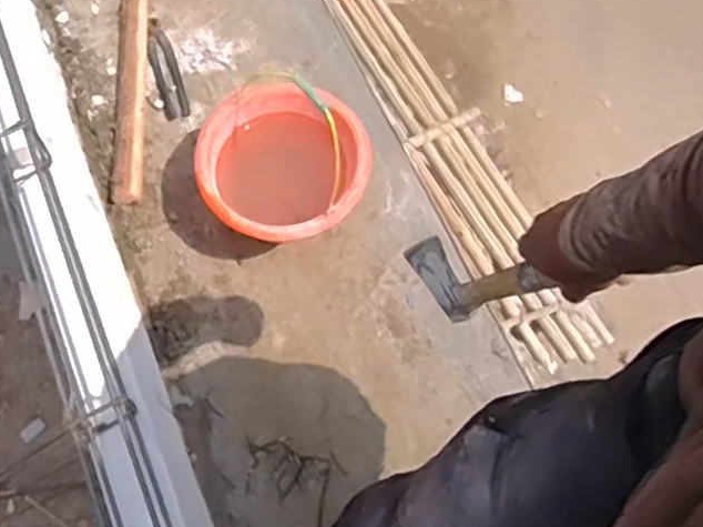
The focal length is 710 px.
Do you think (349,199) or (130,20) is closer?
(349,199)

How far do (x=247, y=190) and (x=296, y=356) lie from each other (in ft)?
1.26

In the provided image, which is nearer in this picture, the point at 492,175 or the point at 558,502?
the point at 558,502

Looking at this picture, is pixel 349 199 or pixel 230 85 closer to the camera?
pixel 349 199

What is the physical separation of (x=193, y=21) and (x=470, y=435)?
1123mm

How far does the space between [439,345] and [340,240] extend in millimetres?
255

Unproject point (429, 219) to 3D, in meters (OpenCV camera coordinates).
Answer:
(0.145, -0.089, 1.423)

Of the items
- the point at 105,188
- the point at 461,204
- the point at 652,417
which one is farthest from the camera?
the point at 461,204

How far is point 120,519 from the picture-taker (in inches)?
30.36

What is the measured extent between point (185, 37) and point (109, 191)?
381mm

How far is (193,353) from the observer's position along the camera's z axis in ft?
4.12

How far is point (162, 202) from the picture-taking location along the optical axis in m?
1.31

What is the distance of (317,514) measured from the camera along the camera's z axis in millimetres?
1208

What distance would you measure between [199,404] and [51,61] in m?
0.73

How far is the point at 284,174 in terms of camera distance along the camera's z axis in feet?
4.88

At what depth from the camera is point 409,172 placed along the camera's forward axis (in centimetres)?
142.5

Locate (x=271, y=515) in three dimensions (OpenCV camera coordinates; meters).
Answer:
(-0.137, 0.409, 1.198)

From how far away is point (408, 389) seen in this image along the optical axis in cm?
128.9

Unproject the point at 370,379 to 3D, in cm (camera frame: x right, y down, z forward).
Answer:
(2.7, 19.8, 127.1)

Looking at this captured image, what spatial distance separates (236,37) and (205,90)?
0.458ft

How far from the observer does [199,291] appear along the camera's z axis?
50.53 inches

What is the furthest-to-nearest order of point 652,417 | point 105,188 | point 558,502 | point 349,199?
point 105,188 → point 349,199 → point 558,502 → point 652,417

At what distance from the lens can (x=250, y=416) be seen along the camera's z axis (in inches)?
48.68
